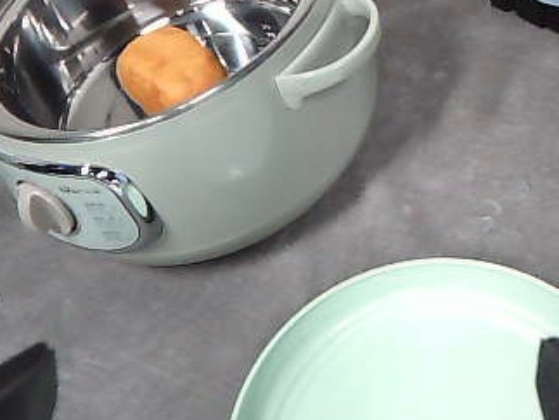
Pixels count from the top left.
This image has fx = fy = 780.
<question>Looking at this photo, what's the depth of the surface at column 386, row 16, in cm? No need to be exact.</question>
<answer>About 59 centimetres from the camera.</answer>
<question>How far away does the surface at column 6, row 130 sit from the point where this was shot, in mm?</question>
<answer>Looks like 425 millimetres.</answer>
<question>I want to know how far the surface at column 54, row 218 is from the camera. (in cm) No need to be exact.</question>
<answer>It's roughly 44 centimetres from the lens.</answer>
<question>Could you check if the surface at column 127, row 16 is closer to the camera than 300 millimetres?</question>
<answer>No.</answer>
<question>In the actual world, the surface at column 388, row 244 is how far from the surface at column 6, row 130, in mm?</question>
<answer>~225 millimetres</answer>
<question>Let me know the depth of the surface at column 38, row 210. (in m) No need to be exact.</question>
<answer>Maybe 0.44 metres.</answer>
